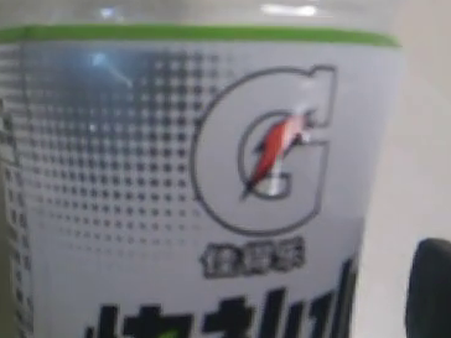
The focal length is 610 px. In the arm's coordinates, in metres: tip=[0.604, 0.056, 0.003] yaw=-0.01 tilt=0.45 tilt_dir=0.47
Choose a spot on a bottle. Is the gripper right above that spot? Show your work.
Bottle: at (175, 211)
Spot straight below the gripper: (181, 281)
Offset right in the picture ≈ -0.017 m
Offset up in the picture ≈ 0.027 m
Picture right, in the arm's axes = (cos(yaw), sin(yaw)) = (cos(-0.01), sin(-0.01)) = (1.000, -0.010)
Picture up, in the arm's axes = (-sin(yaw), cos(yaw)) = (0.010, 1.000)
Move = offset right × picture right + offset up × picture up = -0.017 × (1.000, -0.010) + 0.027 × (0.010, 1.000) = (-0.017, 0.027) m
Target = tip + move = (0.604, 0.056) + (-0.017, 0.027) = (0.587, 0.083) m
Distance to move = √((-0.017)² + 0.027²) = 0.032 m
Lined up (within 0.02 m)? 0.032 ≥ 0.02, so no
